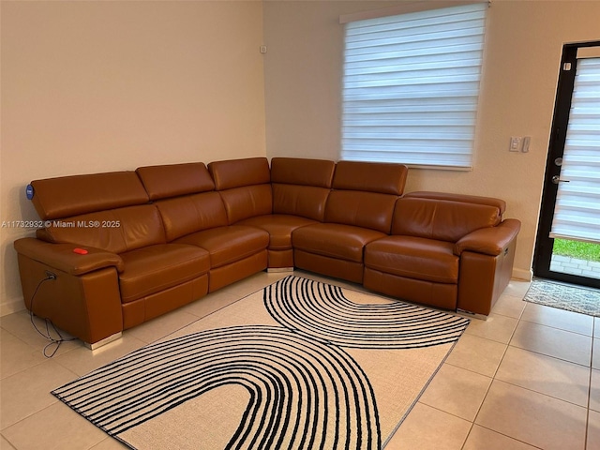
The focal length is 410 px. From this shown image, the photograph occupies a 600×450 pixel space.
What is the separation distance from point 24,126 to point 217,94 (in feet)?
6.37

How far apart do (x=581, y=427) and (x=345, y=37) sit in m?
3.83

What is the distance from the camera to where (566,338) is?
2.74 meters

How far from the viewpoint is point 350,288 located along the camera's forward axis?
3.60 meters

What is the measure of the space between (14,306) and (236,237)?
1751 millimetres

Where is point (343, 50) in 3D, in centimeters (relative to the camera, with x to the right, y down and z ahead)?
(46, -184, 431)

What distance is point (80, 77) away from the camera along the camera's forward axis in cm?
323

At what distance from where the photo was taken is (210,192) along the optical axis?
13.2 ft

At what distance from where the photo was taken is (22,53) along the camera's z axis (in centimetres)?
289

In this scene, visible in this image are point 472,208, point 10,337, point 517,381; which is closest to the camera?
point 517,381

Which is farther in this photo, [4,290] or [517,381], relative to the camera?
[4,290]

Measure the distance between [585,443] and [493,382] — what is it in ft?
1.59

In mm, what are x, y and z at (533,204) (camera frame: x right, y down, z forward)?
(2033, -175, 3561)

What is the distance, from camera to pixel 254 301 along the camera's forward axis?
3307 millimetres

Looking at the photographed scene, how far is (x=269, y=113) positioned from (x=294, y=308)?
2.74 metres

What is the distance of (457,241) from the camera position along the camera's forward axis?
3246 millimetres

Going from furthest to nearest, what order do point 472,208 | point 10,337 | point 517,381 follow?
point 472,208
point 10,337
point 517,381

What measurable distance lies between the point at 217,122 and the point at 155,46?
0.99 metres

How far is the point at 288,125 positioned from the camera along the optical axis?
4875mm

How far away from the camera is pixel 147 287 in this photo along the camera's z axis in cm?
277

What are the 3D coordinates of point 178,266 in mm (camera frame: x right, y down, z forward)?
(-881, 303, 2971)

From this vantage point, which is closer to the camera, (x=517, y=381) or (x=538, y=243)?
(x=517, y=381)

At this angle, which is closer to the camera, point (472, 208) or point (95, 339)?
point (95, 339)
